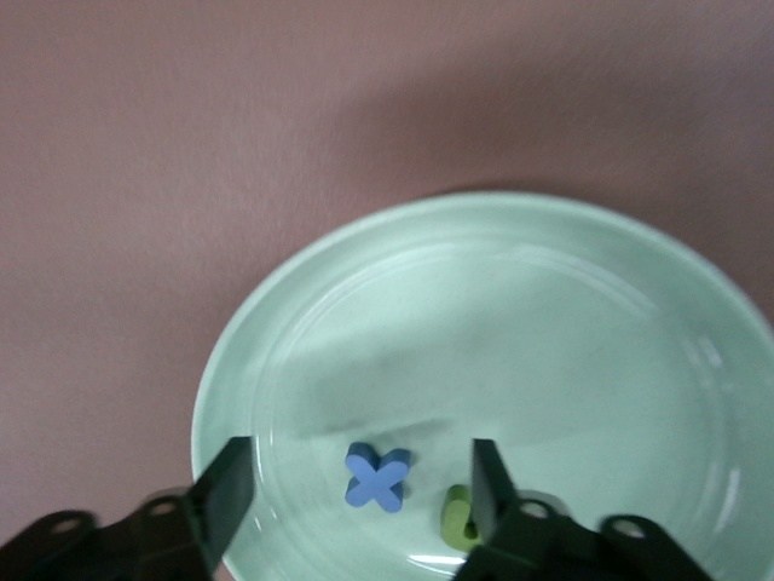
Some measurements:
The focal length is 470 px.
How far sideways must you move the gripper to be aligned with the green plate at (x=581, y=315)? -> right by 74mm
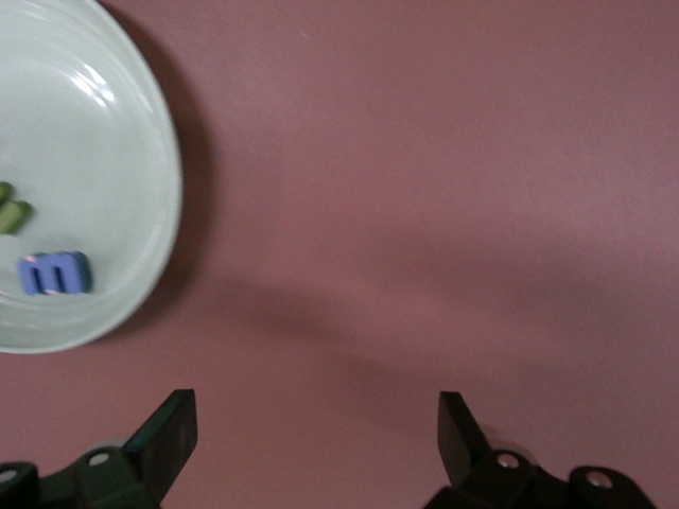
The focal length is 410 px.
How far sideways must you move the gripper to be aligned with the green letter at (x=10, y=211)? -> left by 172mm
